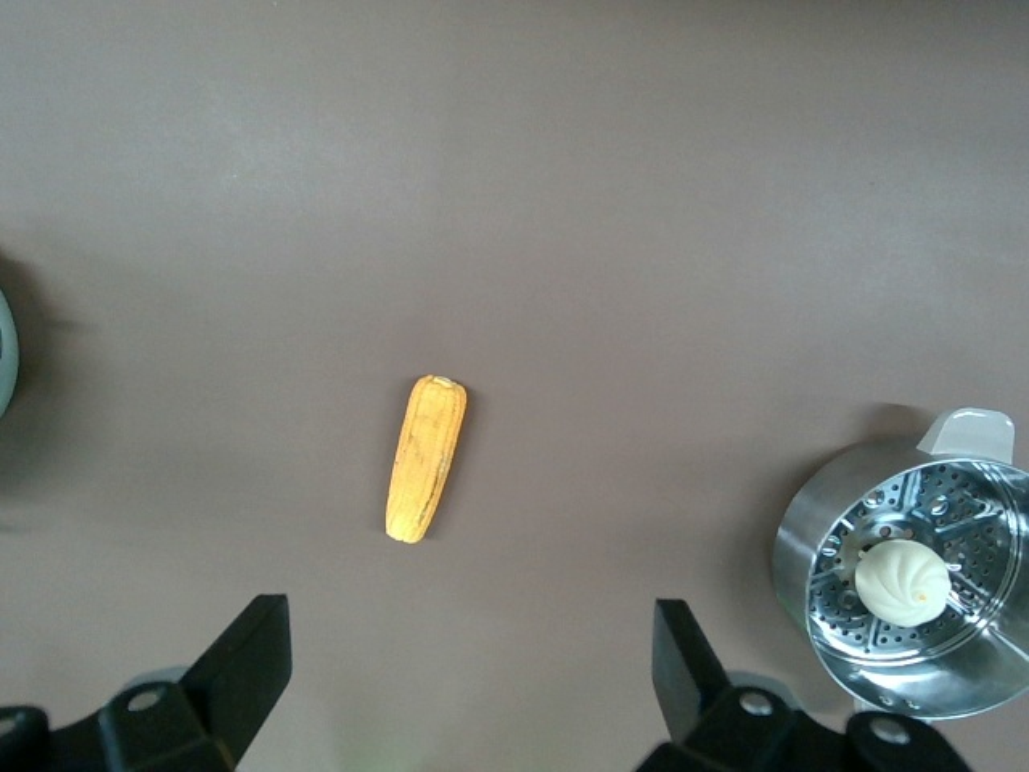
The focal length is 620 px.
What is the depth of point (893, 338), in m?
0.559
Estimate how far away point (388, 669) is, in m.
0.631
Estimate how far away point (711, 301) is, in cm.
55.7
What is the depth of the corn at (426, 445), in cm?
56.8
